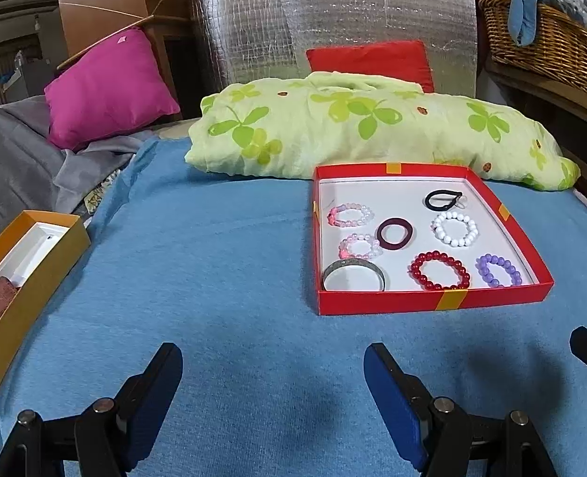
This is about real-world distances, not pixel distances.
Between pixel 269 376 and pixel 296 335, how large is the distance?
0.045 meters

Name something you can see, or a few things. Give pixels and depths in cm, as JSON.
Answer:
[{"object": "green clover-print pillow", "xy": [365, 131], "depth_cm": 43.5}, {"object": "red tray", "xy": [431, 301], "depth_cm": 23.4}, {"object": "orange box", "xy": [31, 295], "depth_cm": 28.1}, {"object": "pink cushion", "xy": [106, 89], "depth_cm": 58.4}]

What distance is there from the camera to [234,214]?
1.361 feet

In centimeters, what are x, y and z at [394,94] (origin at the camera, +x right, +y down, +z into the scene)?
(18.7, -26.7, 46.2)

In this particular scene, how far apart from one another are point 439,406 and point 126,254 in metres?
0.417

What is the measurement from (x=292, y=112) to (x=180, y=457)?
482 mm

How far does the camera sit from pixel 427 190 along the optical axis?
0.409 m

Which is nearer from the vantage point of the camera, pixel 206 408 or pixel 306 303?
pixel 206 408

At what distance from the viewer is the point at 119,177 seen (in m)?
0.532

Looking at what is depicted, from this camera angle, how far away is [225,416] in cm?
18.7

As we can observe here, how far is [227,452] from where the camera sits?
16.4 cm

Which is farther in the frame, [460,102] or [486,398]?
[460,102]

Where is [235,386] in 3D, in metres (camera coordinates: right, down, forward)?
(-0.046, 0.118, 0.208)

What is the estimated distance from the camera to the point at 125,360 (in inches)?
9.05

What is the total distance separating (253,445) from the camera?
168 millimetres

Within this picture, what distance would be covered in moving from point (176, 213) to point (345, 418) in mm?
392

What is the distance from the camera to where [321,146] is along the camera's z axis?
17.47 inches

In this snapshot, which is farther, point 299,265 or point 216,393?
point 299,265
